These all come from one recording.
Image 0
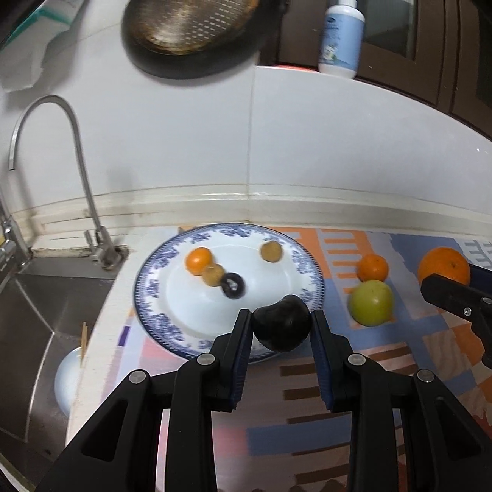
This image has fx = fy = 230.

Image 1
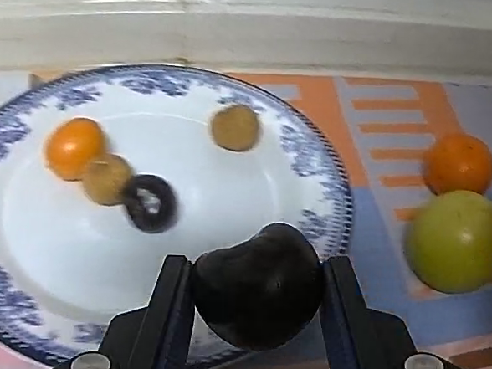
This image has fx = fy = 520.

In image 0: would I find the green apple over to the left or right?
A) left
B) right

B

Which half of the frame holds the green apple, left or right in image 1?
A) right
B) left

A

